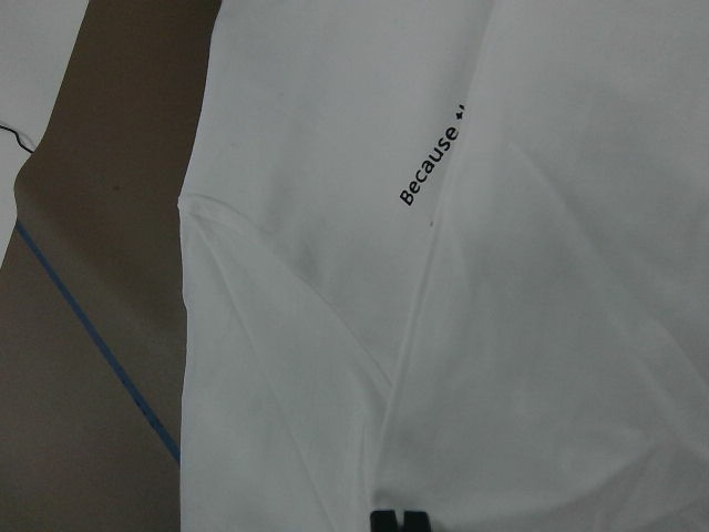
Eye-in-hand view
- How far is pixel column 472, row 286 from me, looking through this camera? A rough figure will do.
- Roughly 243 millimetres
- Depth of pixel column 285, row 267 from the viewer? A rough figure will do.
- Roughly 320 millimetres
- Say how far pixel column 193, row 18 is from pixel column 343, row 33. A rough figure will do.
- Roughly 129 millimetres
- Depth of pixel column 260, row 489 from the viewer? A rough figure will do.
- Roughly 339 millimetres
